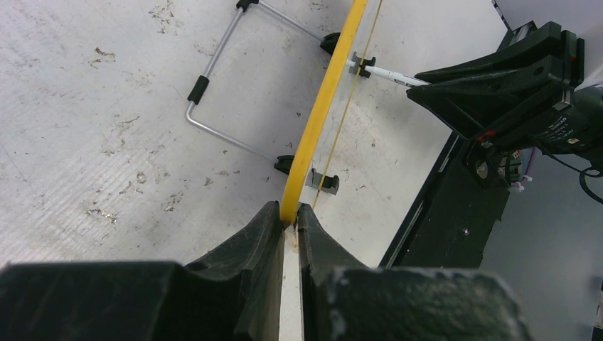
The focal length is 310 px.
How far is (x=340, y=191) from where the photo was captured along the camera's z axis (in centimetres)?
35.3

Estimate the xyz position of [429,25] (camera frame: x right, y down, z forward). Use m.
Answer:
(0.200, -0.229, 0.469)

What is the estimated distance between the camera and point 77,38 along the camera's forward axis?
24.5 centimetres

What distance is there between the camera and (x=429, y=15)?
18.56 inches

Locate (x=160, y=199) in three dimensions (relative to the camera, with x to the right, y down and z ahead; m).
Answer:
(-0.119, 0.021, 0.262)

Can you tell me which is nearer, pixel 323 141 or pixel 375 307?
pixel 375 307

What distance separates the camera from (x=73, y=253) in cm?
22.9

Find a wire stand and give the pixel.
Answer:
[198, 89]

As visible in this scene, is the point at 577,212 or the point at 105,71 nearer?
the point at 105,71

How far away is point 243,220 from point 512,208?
47.4 cm

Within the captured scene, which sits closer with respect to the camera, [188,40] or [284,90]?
[188,40]

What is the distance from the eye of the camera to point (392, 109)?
0.410 meters

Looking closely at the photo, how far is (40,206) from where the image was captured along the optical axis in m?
0.222

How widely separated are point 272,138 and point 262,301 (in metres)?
0.255

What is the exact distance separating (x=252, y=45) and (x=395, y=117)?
20.7 cm

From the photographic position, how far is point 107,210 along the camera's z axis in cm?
24.2

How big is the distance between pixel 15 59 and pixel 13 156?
0.239ft

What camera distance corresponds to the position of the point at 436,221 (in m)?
0.424
